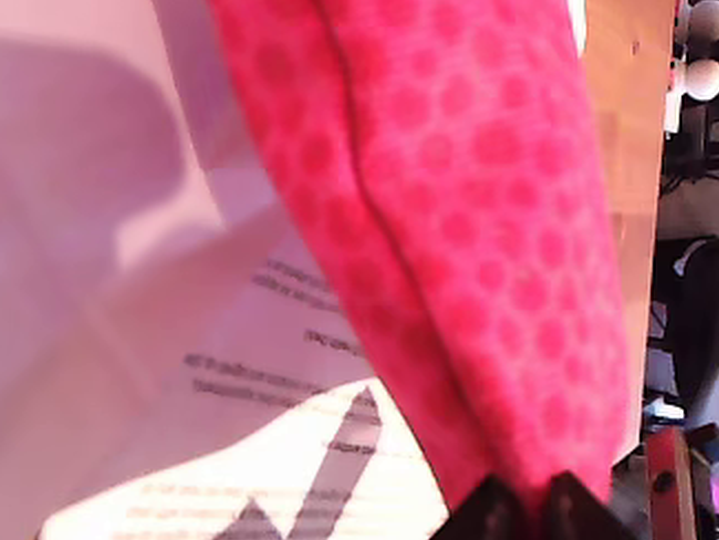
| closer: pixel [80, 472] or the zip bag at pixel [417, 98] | zip bag at pixel [417, 98] |
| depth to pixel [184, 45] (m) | 0.198 |
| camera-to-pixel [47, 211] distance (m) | 0.173 |
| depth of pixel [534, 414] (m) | 0.127 |
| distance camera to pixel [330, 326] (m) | 0.252 |
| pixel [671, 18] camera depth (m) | 0.532 |
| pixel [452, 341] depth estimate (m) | 0.125 |
